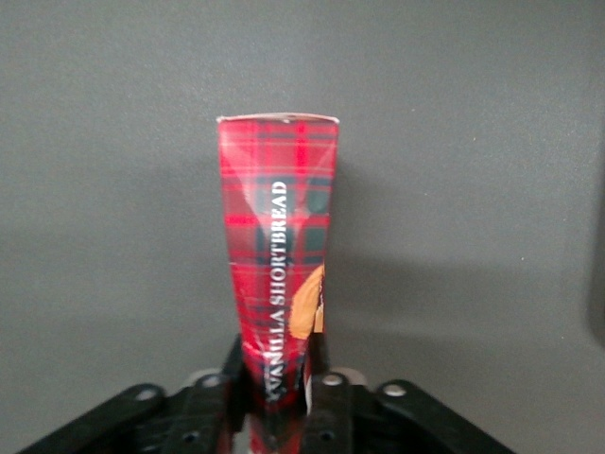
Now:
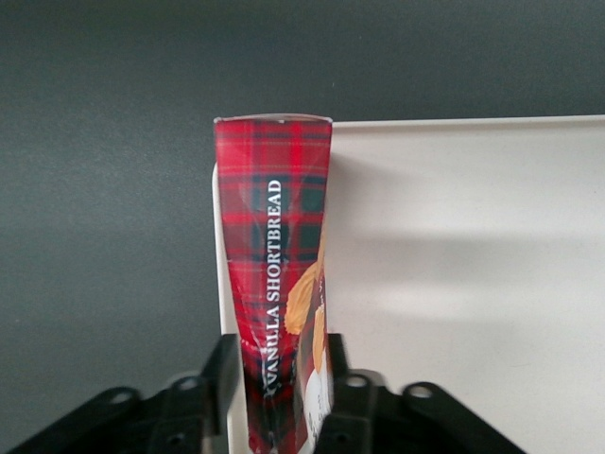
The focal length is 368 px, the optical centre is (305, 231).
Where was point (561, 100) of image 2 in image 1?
out of view
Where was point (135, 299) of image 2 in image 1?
[538, 98]
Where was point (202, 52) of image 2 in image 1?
out of view
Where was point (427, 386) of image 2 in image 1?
on the gripper
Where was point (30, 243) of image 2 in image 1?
[442, 27]
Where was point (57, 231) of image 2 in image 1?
[472, 15]
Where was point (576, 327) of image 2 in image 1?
out of view
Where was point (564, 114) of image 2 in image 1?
out of view
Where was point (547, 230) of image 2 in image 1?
out of view
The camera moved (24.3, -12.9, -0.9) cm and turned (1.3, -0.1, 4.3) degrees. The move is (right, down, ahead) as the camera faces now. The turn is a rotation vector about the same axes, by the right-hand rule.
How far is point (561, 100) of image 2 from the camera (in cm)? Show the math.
Same point in image 1: out of view, so can't triangulate
Depth ≈ 22.9 cm
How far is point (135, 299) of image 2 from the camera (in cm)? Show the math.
Same point in image 1: (538, 98)
Lens distortion: small
With the camera's turn undone = (538, 98) rotated by (-1.3, 0.1, -4.3) degrees = (527, 90)
Disparity in x = 527 - 135 = 392 px
Pixels from centre = 527 - 305 = 222 px
Depth = (focal length × move right - pixels from centre × move ahead) / disparity = (368 × 24.3 - 222 × (-0.9)) / 392 = (8942.4 - (-199.8)) / 392 = 9142.2 / 392 = 23.3 cm
